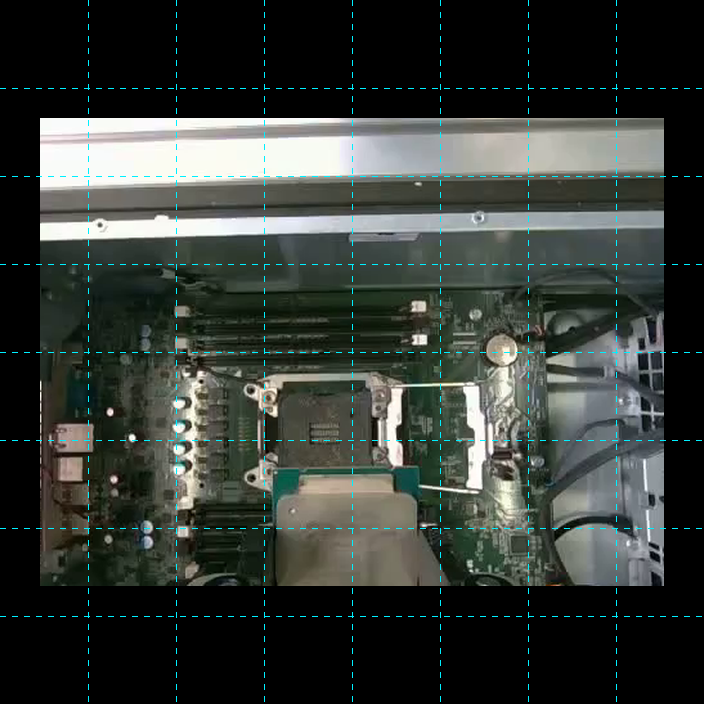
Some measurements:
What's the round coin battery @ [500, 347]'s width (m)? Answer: 0.022 metres
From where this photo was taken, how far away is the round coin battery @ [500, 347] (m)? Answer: 0.323 metres
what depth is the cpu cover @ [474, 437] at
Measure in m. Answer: 0.324 metres
